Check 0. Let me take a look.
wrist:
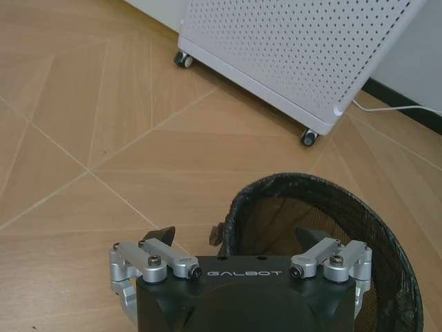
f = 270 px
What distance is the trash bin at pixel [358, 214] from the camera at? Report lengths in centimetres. Around 36.9 centimeters.
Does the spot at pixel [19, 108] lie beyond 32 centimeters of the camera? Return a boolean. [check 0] True
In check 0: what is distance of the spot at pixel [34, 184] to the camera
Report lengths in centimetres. Around 54.1 centimeters.
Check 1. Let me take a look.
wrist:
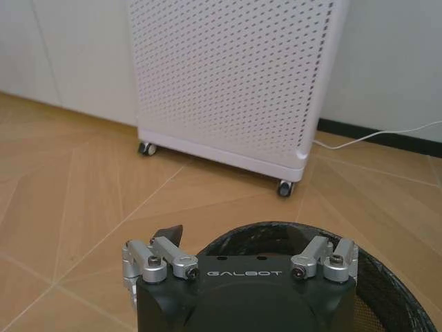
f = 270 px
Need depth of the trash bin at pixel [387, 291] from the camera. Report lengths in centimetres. Around 29.1 centimeters.
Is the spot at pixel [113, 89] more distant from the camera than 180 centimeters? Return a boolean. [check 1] False
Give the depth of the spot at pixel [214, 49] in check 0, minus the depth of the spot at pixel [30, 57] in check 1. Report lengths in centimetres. -20.0 centimeters.
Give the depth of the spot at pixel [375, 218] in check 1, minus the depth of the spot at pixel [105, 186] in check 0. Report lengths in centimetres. 16.0 centimeters.
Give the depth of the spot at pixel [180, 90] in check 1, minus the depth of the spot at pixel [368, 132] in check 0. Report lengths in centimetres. -18.3 centimeters.
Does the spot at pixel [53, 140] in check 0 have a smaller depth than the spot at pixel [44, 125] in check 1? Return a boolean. True
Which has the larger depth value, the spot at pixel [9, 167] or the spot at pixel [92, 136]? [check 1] The spot at pixel [92, 136].
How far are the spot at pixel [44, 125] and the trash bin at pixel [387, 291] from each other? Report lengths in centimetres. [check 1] Around 125.1 centimeters.
